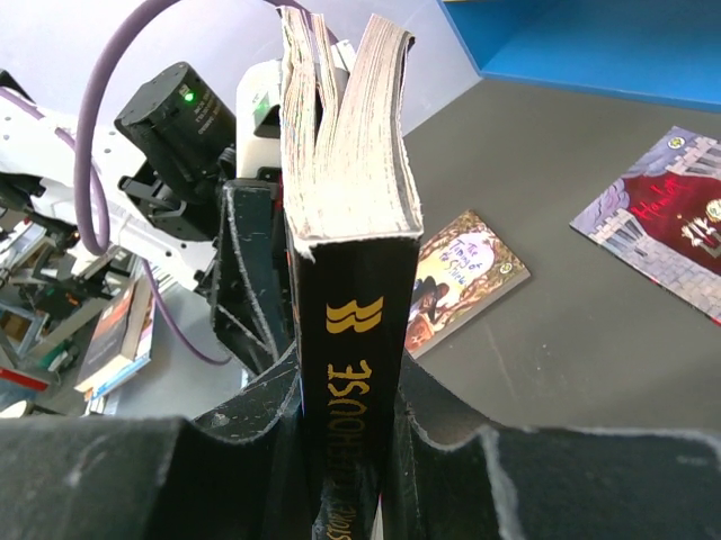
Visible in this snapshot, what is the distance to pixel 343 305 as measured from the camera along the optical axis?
0.066m

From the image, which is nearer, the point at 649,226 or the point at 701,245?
the point at 701,245

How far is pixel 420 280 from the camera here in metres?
0.512

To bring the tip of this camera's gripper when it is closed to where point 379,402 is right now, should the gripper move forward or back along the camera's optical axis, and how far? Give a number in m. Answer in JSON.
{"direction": "back", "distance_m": 0.067}

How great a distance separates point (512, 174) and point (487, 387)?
261 millimetres

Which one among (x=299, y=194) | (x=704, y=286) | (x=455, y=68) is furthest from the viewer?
(x=455, y=68)

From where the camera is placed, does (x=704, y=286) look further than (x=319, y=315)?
Yes

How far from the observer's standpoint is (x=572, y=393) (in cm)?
35.3

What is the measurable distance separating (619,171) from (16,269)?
317.3cm

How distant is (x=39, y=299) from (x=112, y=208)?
3261 millimetres

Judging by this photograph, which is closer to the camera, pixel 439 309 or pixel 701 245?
pixel 701 245

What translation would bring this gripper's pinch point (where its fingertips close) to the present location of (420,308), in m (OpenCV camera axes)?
(0.070, 0.018, 0.338)

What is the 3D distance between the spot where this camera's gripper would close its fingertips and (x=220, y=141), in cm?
18.7

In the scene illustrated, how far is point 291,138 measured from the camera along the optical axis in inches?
2.84

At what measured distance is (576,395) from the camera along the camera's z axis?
0.351 meters

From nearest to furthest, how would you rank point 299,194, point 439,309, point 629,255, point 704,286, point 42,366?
point 299,194 → point 704,286 → point 629,255 → point 439,309 → point 42,366

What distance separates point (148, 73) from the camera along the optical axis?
66.2 cm

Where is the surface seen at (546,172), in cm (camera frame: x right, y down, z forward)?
(20.8, -11.3, 49.0)

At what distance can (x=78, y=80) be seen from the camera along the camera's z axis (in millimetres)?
649

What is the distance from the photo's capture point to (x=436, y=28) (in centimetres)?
67.9

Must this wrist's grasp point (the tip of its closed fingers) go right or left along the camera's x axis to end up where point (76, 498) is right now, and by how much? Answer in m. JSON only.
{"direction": "left", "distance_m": 0.016}

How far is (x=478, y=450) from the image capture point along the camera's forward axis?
33mm

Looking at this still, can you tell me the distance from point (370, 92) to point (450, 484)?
0.064 metres

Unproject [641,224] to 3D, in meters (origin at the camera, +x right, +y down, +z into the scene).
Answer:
(0.249, -0.044, 0.387)

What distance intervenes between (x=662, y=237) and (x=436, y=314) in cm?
21.4

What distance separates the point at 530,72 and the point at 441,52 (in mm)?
171

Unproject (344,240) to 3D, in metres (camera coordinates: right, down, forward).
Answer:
(-0.002, -0.004, 0.059)
